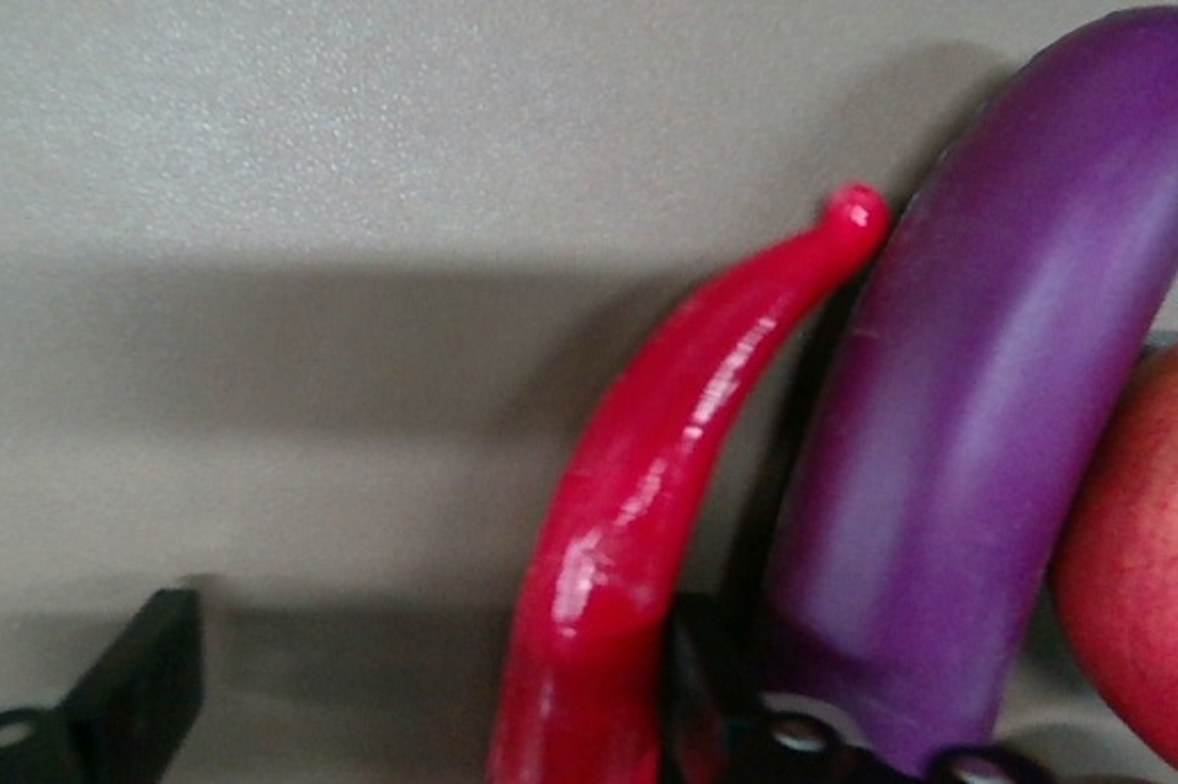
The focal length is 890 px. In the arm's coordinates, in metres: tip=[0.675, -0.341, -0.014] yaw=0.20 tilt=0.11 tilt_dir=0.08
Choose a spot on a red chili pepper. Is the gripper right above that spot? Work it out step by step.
Red chili pepper: at (577, 732)
Spot straight below the gripper: (434, 619)
Gap right in the picture ≈ 0.020 m
Gap up in the picture ≈ -0.003 m
Picture right, in the arm's axes = (cos(yaw), sin(yaw)) = (cos(0.20), sin(0.20)) = (0.980, 0.199)
Picture up, in the arm's axes = (-sin(yaw), cos(yaw)) = (-0.199, 0.980)
Move = gap right × picture right + gap up × picture up = 0.020 × (0.980, 0.199) + (-0.003) × (-0.199, 0.980) = (0.020, 0.001) m
Target = tip + move = (0.675, -0.341) + (0.020, 0.001) = (0.695, -0.340) m
Length of the move = √(0.020² + 0.001²) = 0.02002 m
Lined up (within 0.02 m)? 0.02002 ≥ 0.02, so no
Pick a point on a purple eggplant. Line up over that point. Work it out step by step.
Purple eggplant: at (1019, 284)
Spot straight below the gripper: (434, 619)
Gap right in the picture ≈ 0.084 m
Gap up in the picture ≈ 0.064 m
Picture right, in the arm's axes = (cos(yaw), sin(yaw)) = (cos(0.20), sin(0.20)) = (0.980, 0.199)
Picture up, in the arm's axes = (-sin(yaw), cos(yaw)) = (-0.199, 0.980)
Move = gap right × picture right + gap up × picture up = 0.084 × (0.980, 0.199) + 0.064 × (-0.199, 0.980) = (0.070, 0.079) m
Target = tip + move = (0.675, -0.341) + (0.070, 0.079) = (0.745, -0.262) m
Length of the move = √(0.070² + 0.079²) = 0.106 m
Lined up already (within 0.02 m)? 0.106 ≥ 0.02, so no
